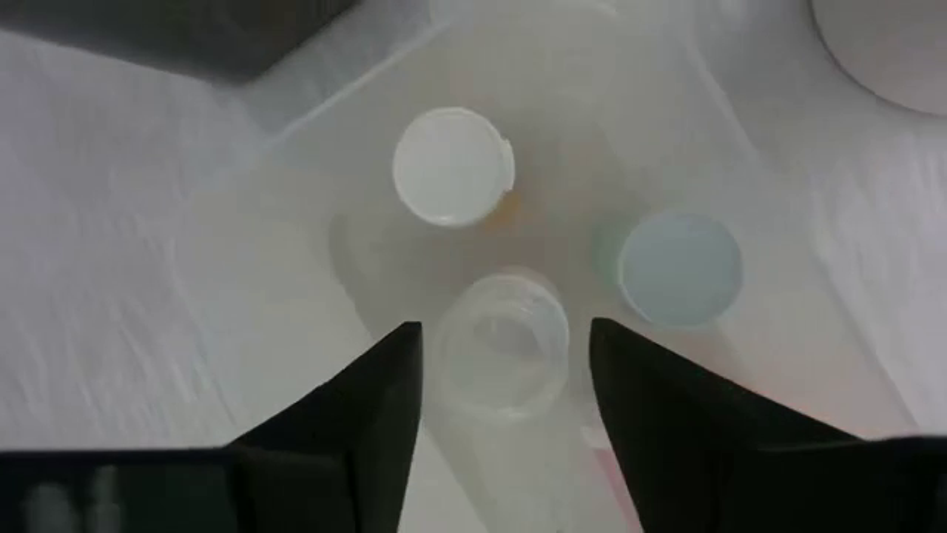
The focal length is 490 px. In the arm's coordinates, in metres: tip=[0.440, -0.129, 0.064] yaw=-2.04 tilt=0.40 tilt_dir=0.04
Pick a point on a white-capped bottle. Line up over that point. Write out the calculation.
White-capped bottle: pixel (453, 168)
Where the gripper would land: (537, 314)
Gap right in the image: about -0.015 m
Gap up in the image: about 0.040 m
Image right, in the arm's axes = (cos(yaw), sin(yaw)) = (cos(-2.04), sin(-2.04)) = (-0.452, -0.892)
Image up, in the arm's axes = (-sin(yaw), cos(yaw)) = (0.892, -0.452)
Move = gap right * image right + gap up * image up = -0.015 * (-0.452, -0.892) + 0.040 * (0.892, -0.452) = (0.042, -0.005) m
Goal = tip + move = (0.440, -0.129) + (0.042, -0.005) = (0.482, -0.134) m
Distance to move = sqrt(0.042^2 + (-0.005)^2) = 0.042 m
Lined up before moving (within 0.02 m)? 0.042 >= 0.02, so no
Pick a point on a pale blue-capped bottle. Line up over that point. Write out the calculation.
Pale blue-capped bottle: pixel (679, 267)
Where the gripper would land: (537, 314)
Gap right in the image: about 0.035 m
Gap up in the image: about 0.018 m
Image right, in the arm's axes = (cos(yaw), sin(yaw)) = (cos(-2.04), sin(-2.04)) = (-0.452, -0.892)
Image up, in the arm's axes = (-sin(yaw), cos(yaw)) = (0.892, -0.452)
Move = gap right * image right + gap up * image up = 0.035 * (-0.452, -0.892) + 0.018 * (0.892, -0.452) = (0.000, -0.039) m
Goal = tip + move = (0.440, -0.129) + (0.000, -0.039) = (0.440, -0.168) m
Distance to move = sqrt(0.000^2 + (-0.039)^2) = 0.039 m
Lined up before moving (within 0.02 m)? 0.039 >= 0.02, so no
